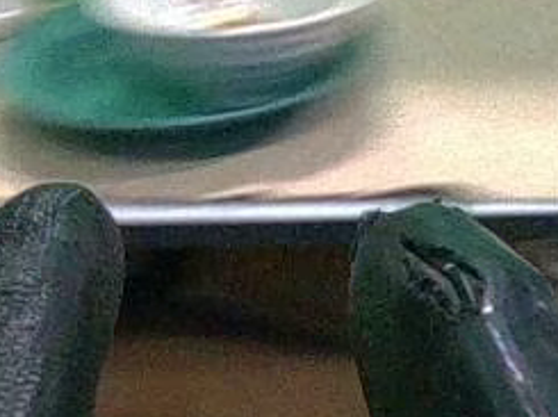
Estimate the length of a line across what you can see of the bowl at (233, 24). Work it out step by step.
Real size ≈ 13.0 cm
Edge pixels: (123, 37), (374, 9)
Size in pixels = √((374 - 123)² + (37 - 9)²) = 253 px
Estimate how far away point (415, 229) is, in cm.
8.7
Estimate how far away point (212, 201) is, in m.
0.435
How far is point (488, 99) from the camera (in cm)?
49.9
